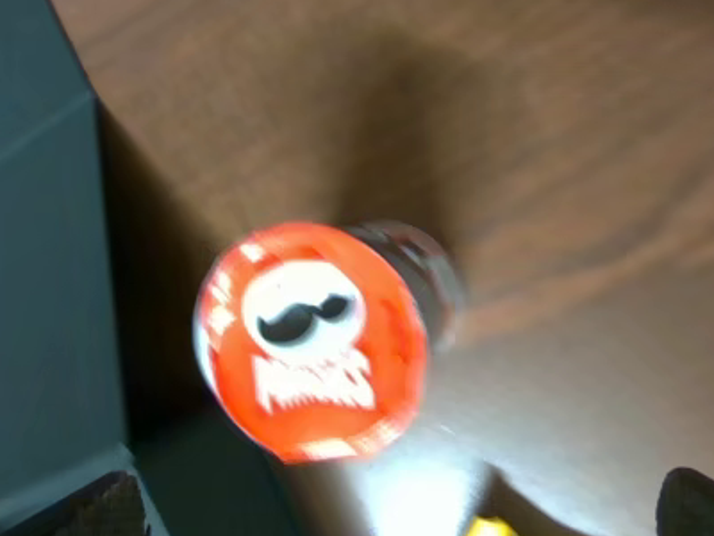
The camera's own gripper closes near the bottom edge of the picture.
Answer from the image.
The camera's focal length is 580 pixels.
### How far apart sideways are the gripper tips and the lid at (309, 331), and in what direction? I need it in inches. A rough figure will do. Digits only. Use signs: + is right.
-1

### Given the gripper's current pointing direction, how far ahead of the fingertips is the lid at (309, 331)? I need it in inches. A rough figure will do. Digits only.
3

